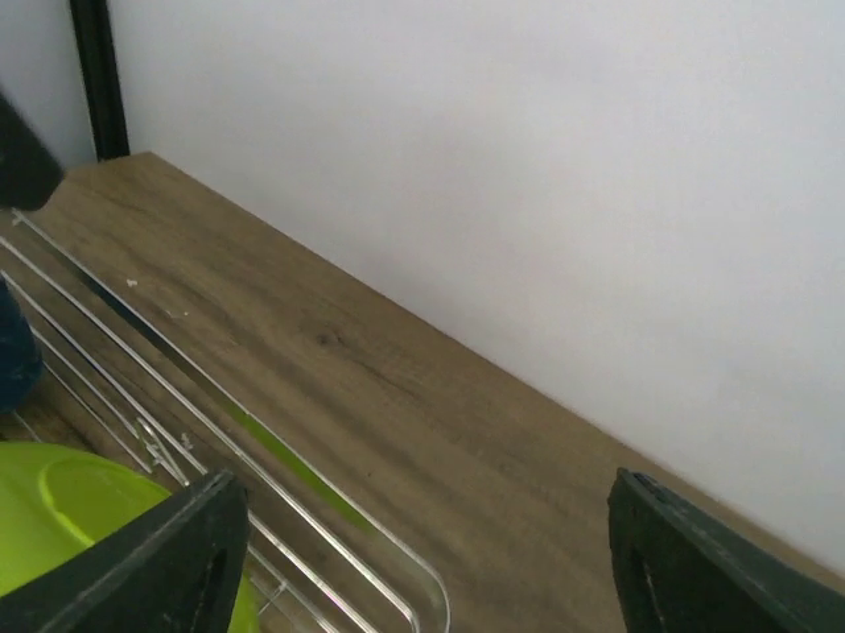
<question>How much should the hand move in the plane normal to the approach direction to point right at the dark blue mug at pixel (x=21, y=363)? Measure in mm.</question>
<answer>left: 249 mm and down: 87 mm</answer>
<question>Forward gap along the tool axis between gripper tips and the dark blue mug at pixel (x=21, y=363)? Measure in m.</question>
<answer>0.197 m</answer>
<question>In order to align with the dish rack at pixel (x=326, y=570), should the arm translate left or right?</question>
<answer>left</answer>
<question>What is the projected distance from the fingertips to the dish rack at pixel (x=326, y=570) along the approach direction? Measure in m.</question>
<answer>0.140 m</answer>
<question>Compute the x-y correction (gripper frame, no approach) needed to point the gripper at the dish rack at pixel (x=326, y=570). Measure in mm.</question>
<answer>left: 59 mm and down: 195 mm</answer>
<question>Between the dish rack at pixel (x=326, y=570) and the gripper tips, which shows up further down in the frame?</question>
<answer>the dish rack at pixel (x=326, y=570)</answer>
